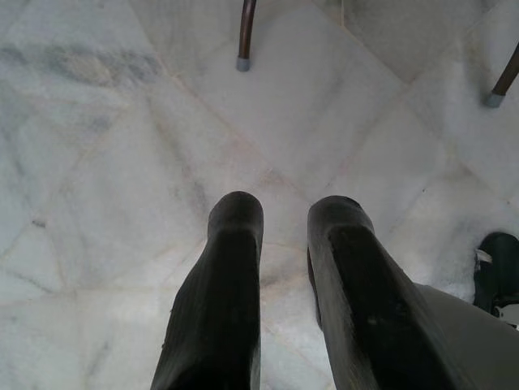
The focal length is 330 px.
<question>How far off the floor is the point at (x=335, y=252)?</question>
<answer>About 55.3 cm</answer>
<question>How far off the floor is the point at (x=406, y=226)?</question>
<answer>About 0.0 cm</answer>
